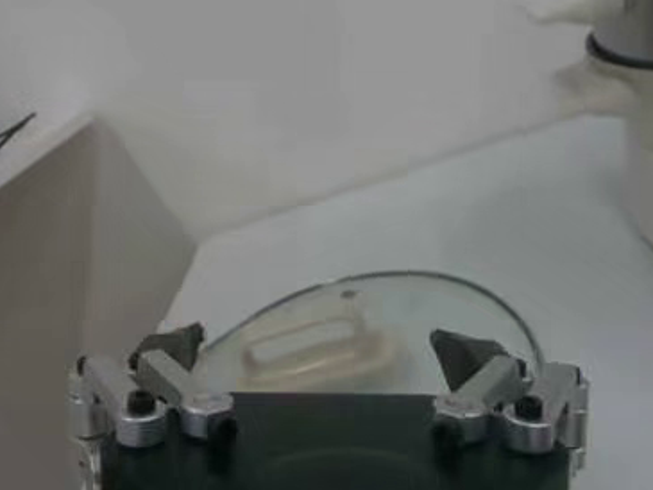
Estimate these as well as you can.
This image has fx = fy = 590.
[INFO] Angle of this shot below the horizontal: 27 degrees
